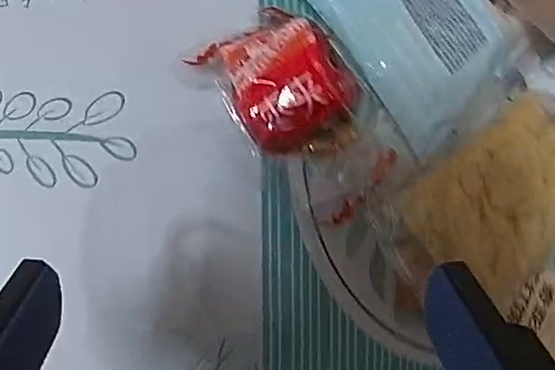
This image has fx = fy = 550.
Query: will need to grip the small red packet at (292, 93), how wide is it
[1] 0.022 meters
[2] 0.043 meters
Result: [2]
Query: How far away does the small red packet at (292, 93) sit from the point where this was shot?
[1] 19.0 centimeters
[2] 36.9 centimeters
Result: [1]
